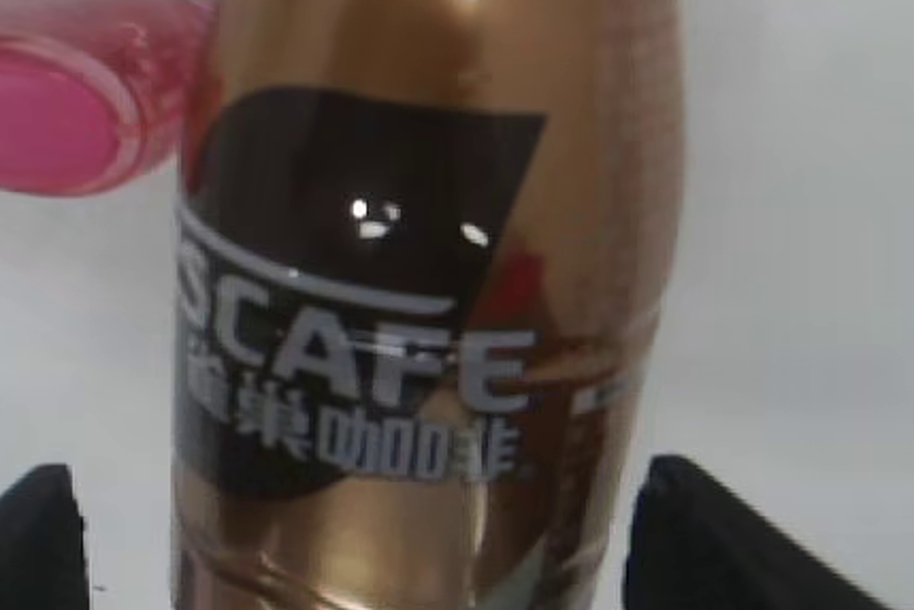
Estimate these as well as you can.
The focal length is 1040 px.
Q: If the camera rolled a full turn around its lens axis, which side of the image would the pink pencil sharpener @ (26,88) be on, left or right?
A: left
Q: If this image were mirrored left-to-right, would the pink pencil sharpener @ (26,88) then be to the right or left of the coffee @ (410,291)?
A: right
